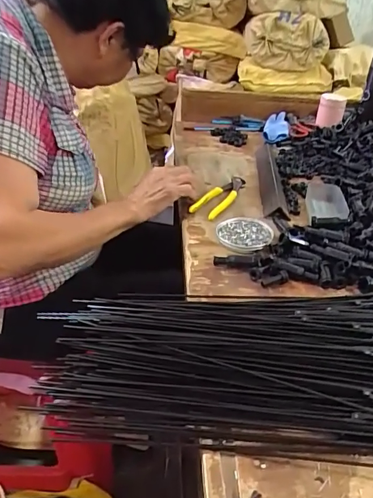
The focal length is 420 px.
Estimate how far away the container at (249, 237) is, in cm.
69.5
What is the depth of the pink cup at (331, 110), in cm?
109.2
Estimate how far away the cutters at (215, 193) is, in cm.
79.7
